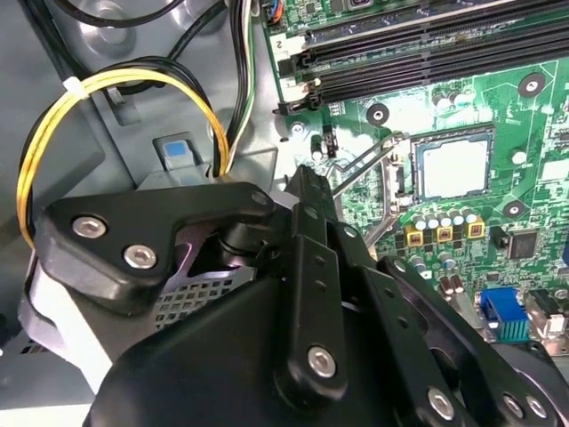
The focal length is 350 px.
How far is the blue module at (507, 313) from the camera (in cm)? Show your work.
True size: about 2.2 cm
Endpoints: (490, 321), (522, 308)
Size in pixels = sqrt((522 - 490)^2 + (321 - 308)^2) = 35 px
Depth = focal length * true size / size in pixels = 350 * 2.2 / 35 = 22.0 cm
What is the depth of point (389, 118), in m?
0.19
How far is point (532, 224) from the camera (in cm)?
21.8
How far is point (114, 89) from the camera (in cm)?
19.4
